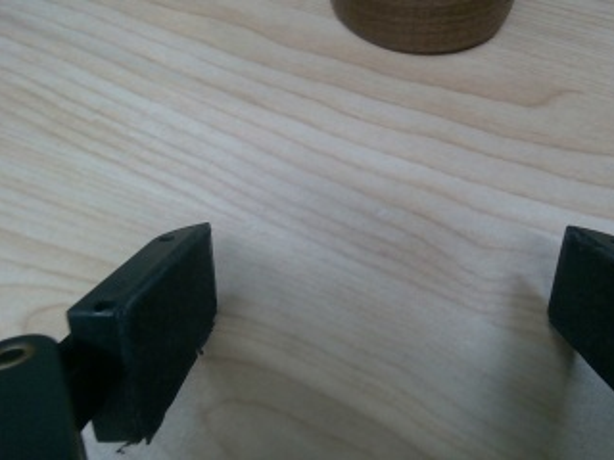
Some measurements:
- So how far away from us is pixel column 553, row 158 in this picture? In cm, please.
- about 11.6 centimetres
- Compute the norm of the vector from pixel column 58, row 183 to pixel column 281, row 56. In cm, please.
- about 8.0 centimetres
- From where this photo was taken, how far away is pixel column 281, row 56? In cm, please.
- about 14.4 centimetres
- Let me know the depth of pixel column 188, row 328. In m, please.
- about 0.079 metres
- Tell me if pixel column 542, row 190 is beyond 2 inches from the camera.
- yes
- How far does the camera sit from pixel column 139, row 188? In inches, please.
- about 4.8 inches
